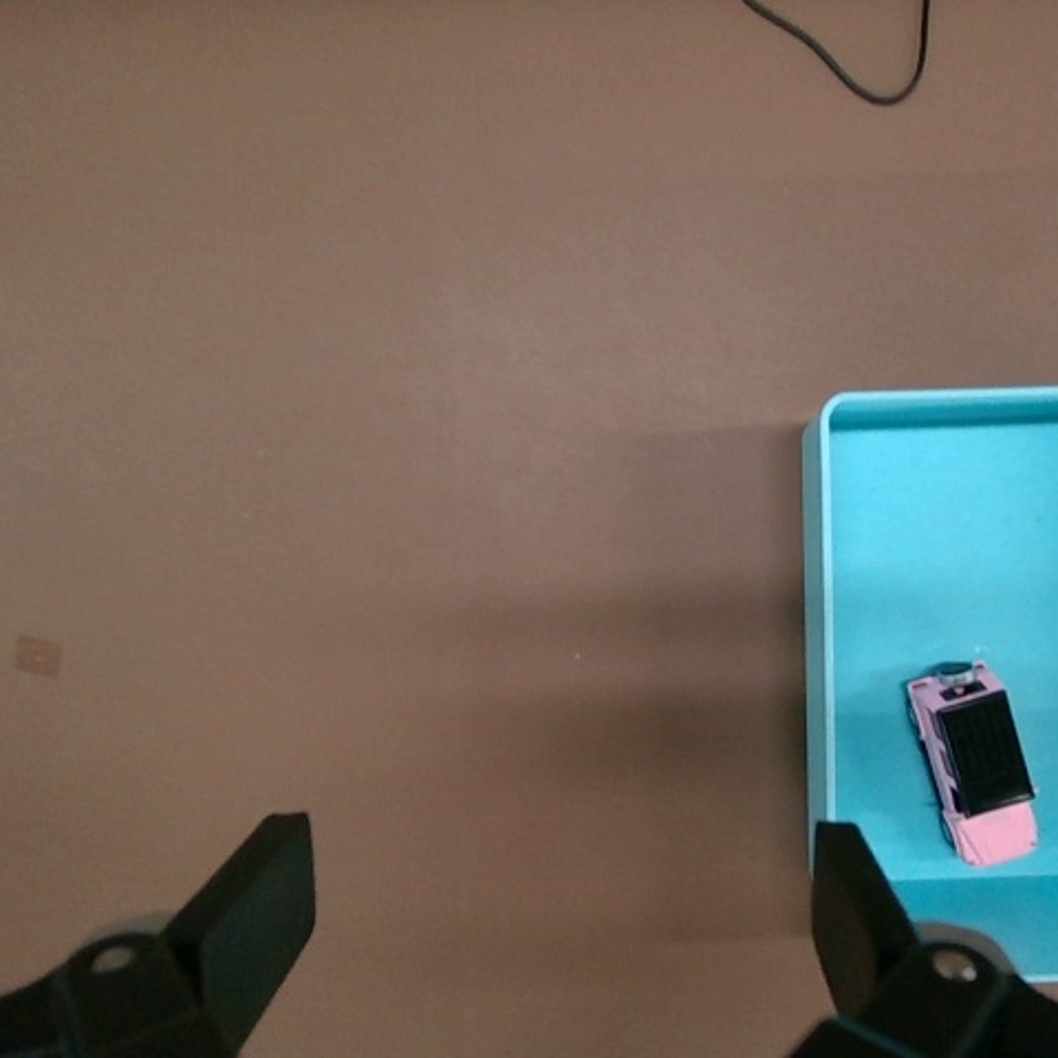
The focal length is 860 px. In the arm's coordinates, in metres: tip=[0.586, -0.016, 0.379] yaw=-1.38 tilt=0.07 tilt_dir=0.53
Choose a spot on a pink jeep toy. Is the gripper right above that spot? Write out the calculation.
Pink jeep toy: pixel (970, 765)
Where the gripper would land: (619, 599)
Gap right in the picture ≈ 0.204 m
Gap up in the picture ≈ -0.094 m
Picture right, in the arm's axes = (cos(yaw), sin(yaw)) = (cos(-1.38), sin(-1.38)) = (0.190, -0.982)
Picture up, in the arm's axes = (-sin(yaw), cos(yaw)) = (0.982, 0.190)
Move = gap right · picture right + gap up · picture up = 0.204 · (0.190, -0.982) + (-0.094) · (0.982, 0.190) = (-0.054, -0.218) m
Goal = tip + move = (0.586, -0.016) + (-0.054, -0.218) = (0.532, -0.234) m
Length of the move = √((-0.054)² + (-0.218)²) = 0.225 m
Lined up (within 0.02 m)? 0.225 ≥ 0.02, so no
